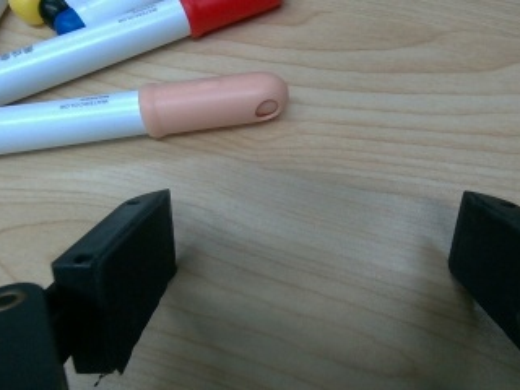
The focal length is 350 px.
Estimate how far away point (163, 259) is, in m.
0.083
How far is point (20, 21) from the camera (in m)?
0.153
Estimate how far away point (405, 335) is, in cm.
9.3
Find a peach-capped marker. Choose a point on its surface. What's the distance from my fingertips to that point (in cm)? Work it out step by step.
Where the fingertips would meet: pixel (305, 215), depth ≈ 11.2 cm
Peach-capped marker: pixel (213, 101), depth ≈ 11.1 cm
Ahead = object depth - fingertip depth = 11.1 - 11.2 = -0.1 cm
Right of the fingertips ≈ -2.9 cm
Down from the fingertips ≈ -3.6 cm
Distance = sqrt(ahead^2 + right^2 + down^2) = sqrt((-0.1)^2 + (-2.9)^2 + (-3.6)^2) = 4.6 cm
